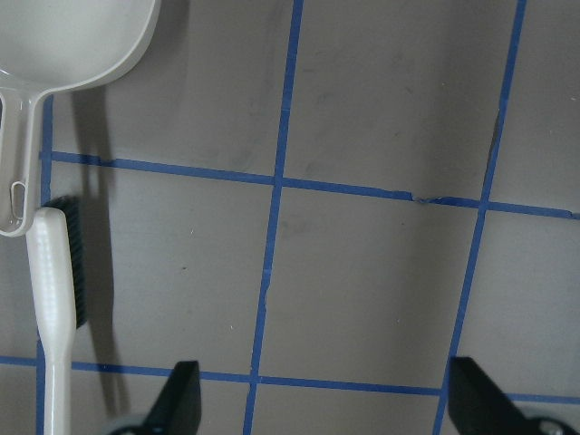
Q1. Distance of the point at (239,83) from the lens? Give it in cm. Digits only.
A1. 43.6

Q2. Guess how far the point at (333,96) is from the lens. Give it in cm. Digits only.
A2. 44.4

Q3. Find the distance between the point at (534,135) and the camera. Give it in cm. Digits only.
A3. 46.5

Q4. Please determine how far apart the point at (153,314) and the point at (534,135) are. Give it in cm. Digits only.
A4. 47.0

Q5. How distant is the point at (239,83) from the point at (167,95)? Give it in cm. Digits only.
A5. 7.6

